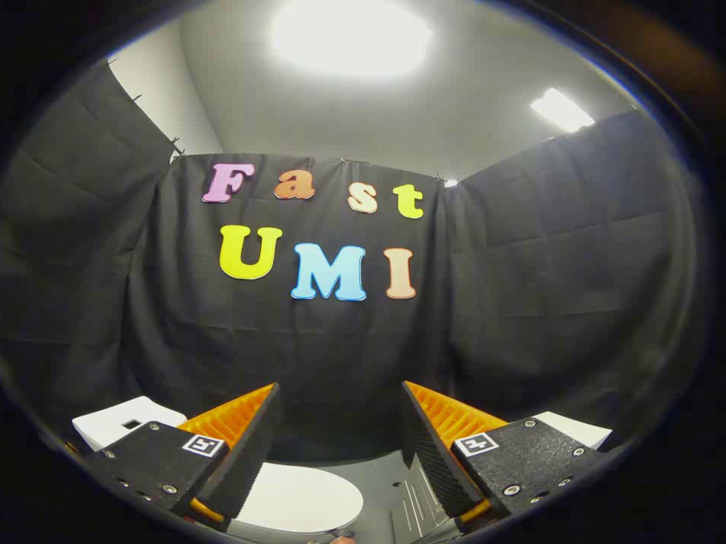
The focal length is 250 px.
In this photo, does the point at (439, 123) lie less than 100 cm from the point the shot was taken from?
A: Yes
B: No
B
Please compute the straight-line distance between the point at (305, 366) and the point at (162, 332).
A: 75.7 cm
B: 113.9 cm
A
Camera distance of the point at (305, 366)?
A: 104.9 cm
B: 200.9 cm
A
